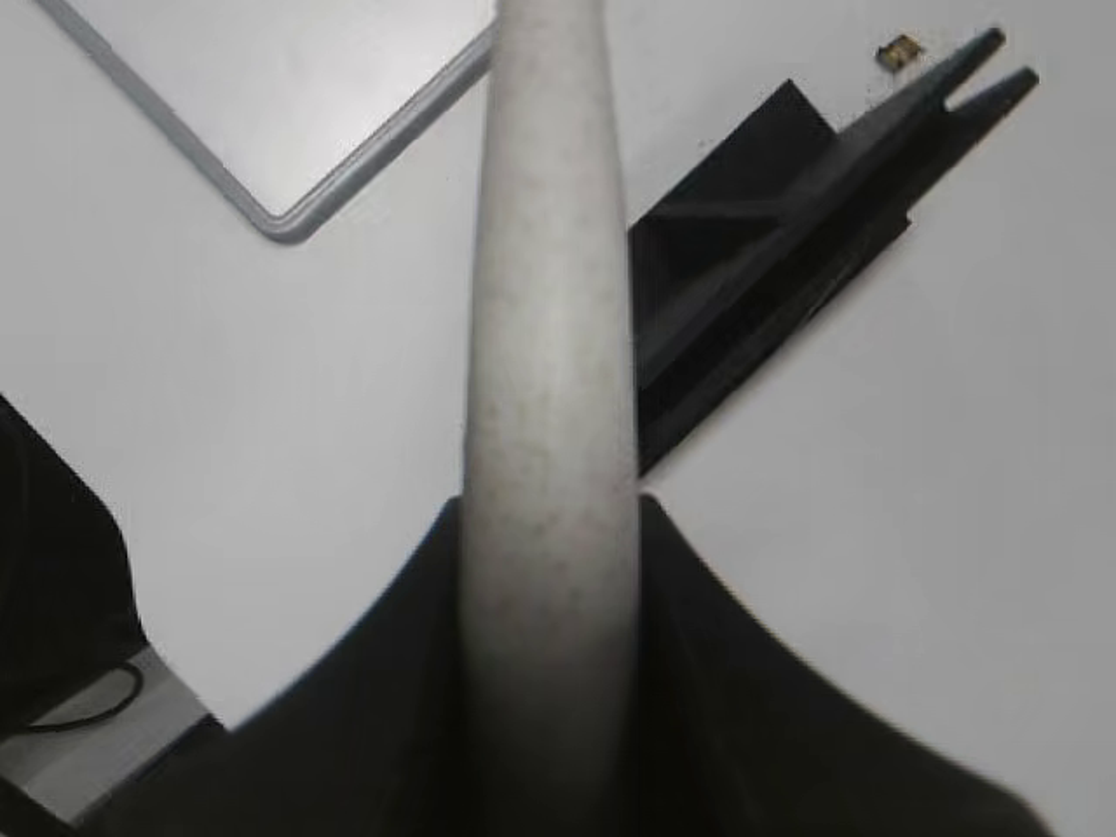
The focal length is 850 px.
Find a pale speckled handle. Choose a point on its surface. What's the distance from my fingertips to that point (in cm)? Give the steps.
Where the fingertips would meet: at (553, 565), depth ~ 12.1 cm
Pale speckled handle: at (551, 522), depth ~ 8.4 cm
Ahead = object depth - fingertip depth = 8.4 - 12.1 = -3.7 cm
Right of the fingertips ~ 0.0 cm
Down from the fingertips ~ -1.2 cm
Total distance = sqrt(ahead**2 + right**2 + down**2) = sqrt((-3.7)**2 + 0.0**2 + (-1.2)**2) = 3.9 cm
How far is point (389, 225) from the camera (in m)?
0.349
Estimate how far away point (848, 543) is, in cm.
36.9
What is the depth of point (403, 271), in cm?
35.0
